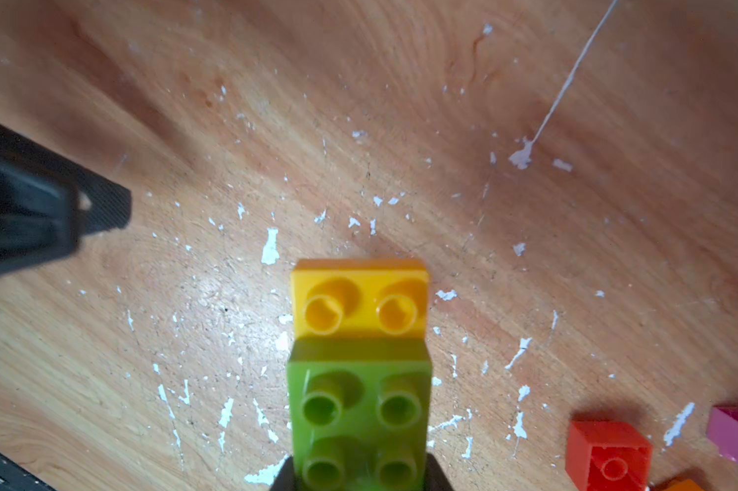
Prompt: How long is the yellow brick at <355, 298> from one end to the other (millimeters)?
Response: 31

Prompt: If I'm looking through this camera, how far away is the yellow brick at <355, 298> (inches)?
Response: 3.0

